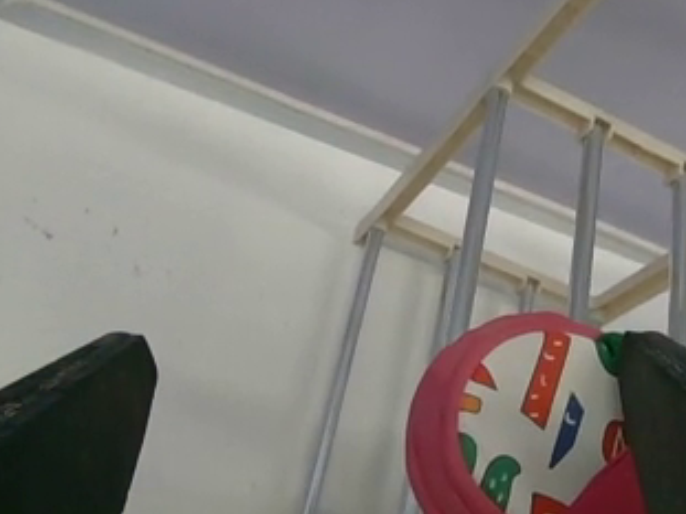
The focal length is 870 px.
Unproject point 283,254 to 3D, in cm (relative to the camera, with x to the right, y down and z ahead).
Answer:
(-3.7, -0.1, 55.9)

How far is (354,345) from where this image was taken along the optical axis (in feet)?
1.787

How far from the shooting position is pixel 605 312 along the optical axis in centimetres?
58.8

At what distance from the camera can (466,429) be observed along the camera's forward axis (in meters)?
0.299

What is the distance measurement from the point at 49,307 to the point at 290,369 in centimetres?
14.1

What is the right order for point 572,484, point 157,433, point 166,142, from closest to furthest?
point 572,484, point 157,433, point 166,142

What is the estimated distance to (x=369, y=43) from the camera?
55.5 centimetres

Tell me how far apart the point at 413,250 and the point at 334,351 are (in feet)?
0.320

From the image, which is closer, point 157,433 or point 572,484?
point 572,484

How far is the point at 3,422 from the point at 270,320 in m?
0.433

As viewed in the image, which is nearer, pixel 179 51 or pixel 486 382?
pixel 486 382

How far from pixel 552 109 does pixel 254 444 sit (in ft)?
0.820

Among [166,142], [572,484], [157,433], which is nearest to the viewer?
[572,484]

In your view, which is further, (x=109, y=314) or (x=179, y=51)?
(x=179, y=51)

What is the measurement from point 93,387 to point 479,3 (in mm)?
433

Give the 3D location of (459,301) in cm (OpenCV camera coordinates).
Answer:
(5.1, 1.9, 36.9)

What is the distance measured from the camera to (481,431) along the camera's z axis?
30.0 cm

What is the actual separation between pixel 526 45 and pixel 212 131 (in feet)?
0.799

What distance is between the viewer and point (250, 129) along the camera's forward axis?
58.9 cm

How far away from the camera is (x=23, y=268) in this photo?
0.497m

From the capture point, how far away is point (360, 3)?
1.732ft

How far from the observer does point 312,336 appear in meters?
0.542

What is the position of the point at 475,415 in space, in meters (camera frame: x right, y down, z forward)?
(0.047, 0.056, 0.302)
